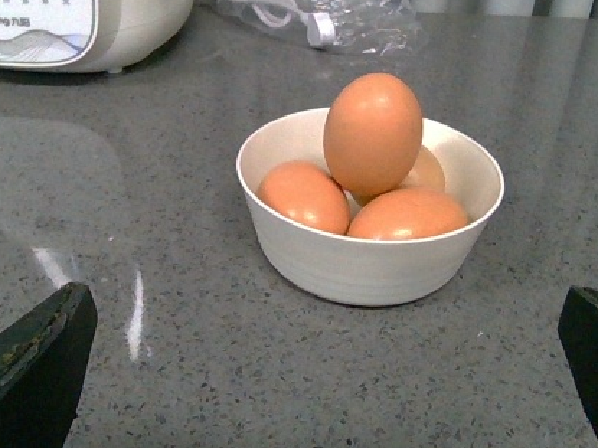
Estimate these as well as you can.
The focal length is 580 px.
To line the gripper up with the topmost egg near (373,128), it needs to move 0.034 m to the right.
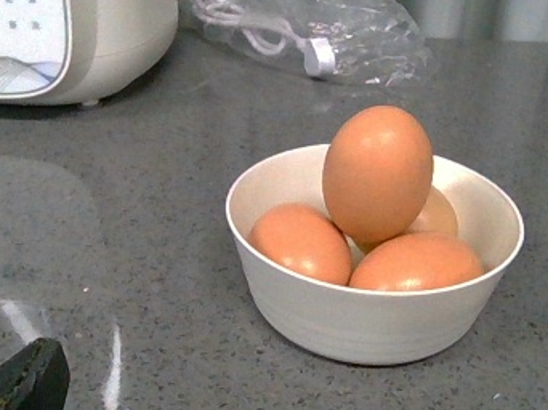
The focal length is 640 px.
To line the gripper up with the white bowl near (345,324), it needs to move 0.021 m to the right.
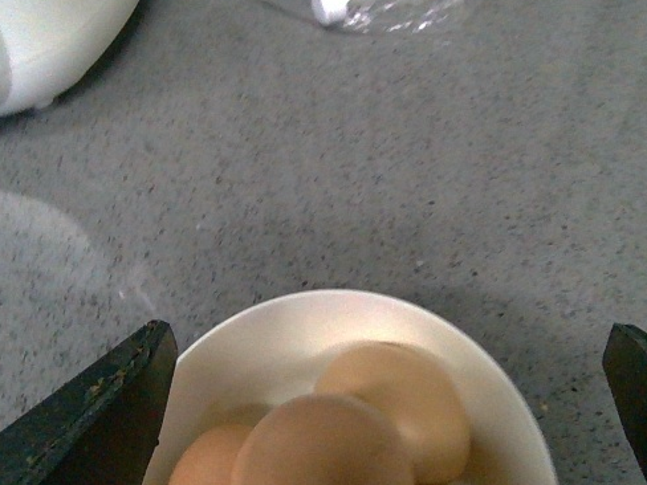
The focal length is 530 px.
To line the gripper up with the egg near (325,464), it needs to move 0.011 m to the left.
